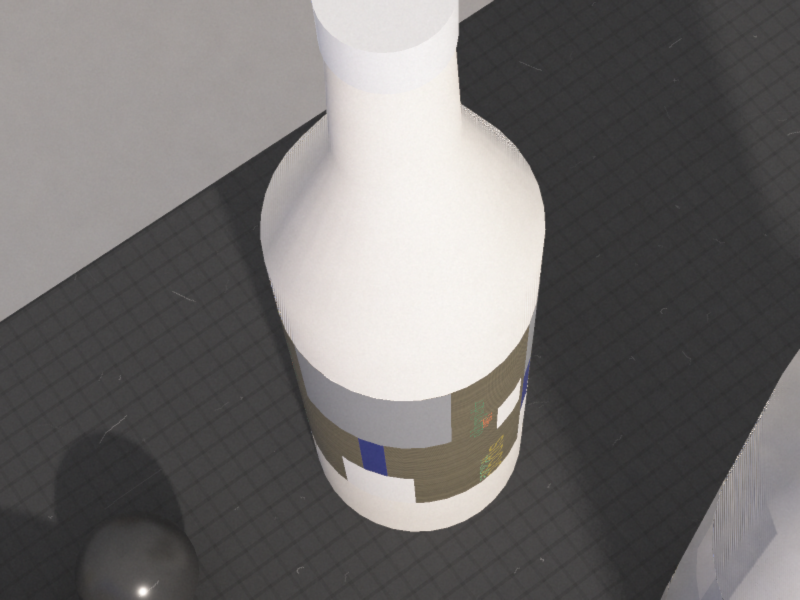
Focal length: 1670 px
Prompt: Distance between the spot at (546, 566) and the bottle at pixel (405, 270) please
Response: 22.0 cm

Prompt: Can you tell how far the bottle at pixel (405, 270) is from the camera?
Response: 41.0 cm

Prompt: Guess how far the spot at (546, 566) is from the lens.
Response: 59.8 cm

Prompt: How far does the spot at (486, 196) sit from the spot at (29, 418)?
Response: 27.7 cm

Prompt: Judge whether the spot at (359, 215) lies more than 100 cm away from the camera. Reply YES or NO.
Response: NO

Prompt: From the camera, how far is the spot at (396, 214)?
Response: 39.7 cm

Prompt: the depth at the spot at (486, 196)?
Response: 41.1 cm

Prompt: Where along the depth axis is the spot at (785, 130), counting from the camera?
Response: 65.9 cm

